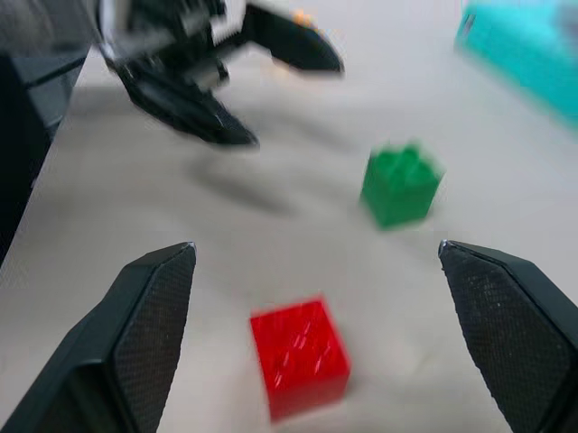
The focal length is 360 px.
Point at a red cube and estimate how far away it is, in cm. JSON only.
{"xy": [303, 360], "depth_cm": 12.2}
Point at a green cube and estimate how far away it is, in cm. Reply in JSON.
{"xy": [402, 180], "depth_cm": 18.9}
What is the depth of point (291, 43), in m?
0.211
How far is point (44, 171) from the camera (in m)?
0.244
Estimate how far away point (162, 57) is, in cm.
18.7
